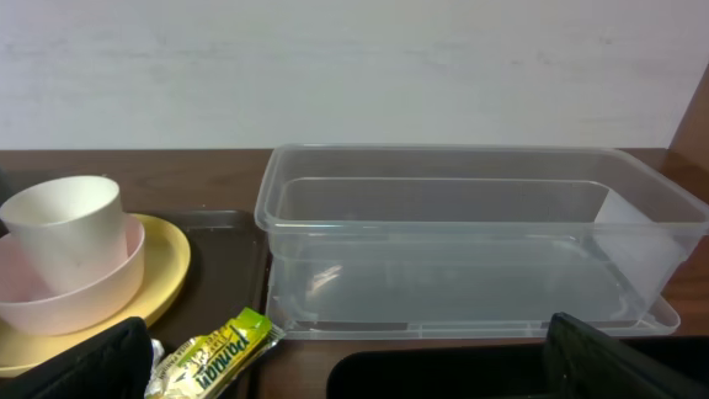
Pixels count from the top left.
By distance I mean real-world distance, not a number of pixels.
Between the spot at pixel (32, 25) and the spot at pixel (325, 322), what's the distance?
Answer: 55.1 centimeters
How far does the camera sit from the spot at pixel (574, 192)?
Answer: 38.5 centimeters
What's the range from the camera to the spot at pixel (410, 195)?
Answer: 37.5 centimeters
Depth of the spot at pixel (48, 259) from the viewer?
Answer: 27.1 centimeters
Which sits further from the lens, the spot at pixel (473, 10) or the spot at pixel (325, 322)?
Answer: the spot at pixel (473, 10)
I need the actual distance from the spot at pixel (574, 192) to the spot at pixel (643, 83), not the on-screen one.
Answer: 34.3 centimeters
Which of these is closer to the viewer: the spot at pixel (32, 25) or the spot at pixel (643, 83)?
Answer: the spot at pixel (32, 25)
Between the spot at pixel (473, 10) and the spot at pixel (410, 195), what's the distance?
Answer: 31.0 centimeters
